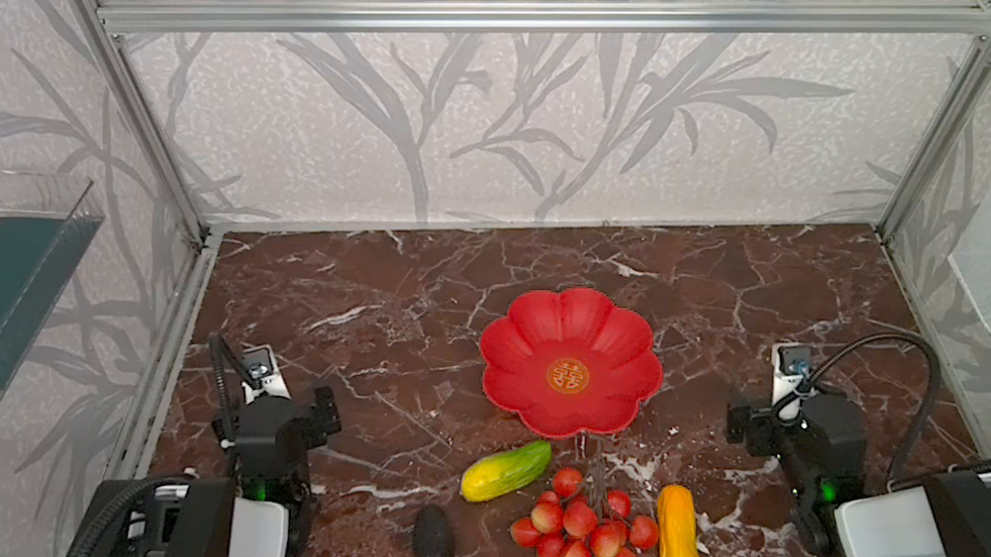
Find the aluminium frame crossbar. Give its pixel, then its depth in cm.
(922, 16), 96.1 cm
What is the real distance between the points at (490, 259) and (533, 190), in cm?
13.9
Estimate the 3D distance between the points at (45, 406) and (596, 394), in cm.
70.5
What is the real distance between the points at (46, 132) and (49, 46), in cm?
10.6
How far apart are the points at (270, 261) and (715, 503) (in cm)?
77.4
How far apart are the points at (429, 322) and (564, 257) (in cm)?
25.0
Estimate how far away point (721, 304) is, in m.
1.146
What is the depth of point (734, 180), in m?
1.219
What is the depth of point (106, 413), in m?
1.023
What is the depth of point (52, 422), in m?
0.913
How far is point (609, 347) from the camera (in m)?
1.076
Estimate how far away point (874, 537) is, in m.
0.654
